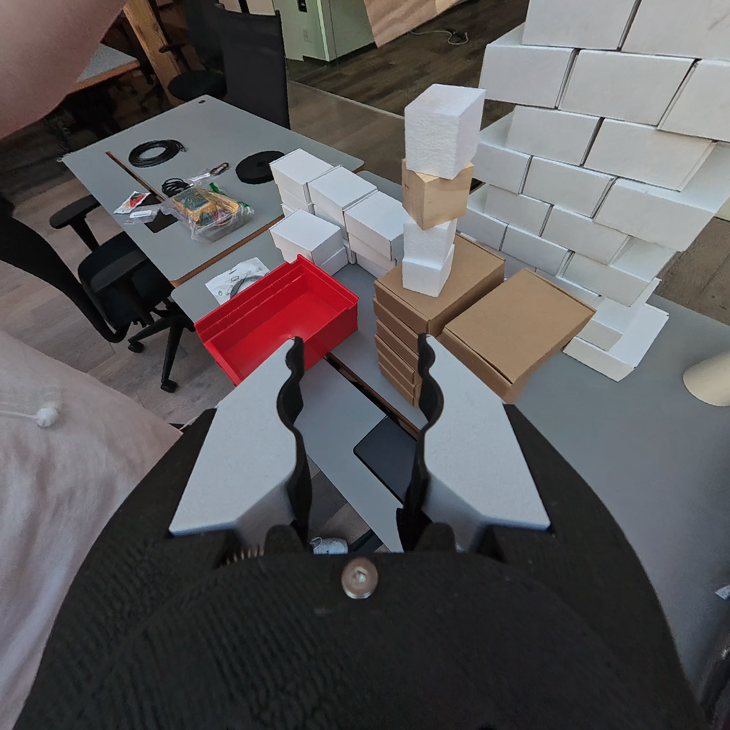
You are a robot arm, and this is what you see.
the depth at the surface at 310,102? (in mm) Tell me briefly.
Looking through the camera, the surface at 310,102 is about 3290 millimeters away.
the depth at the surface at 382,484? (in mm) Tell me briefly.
Looking through the camera, the surface at 382,484 is about 529 millimeters away.
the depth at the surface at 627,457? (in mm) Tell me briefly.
Looking through the camera, the surface at 627,457 is about 506 millimeters away.
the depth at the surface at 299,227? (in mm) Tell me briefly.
Looking through the camera, the surface at 299,227 is about 759 millimeters away.
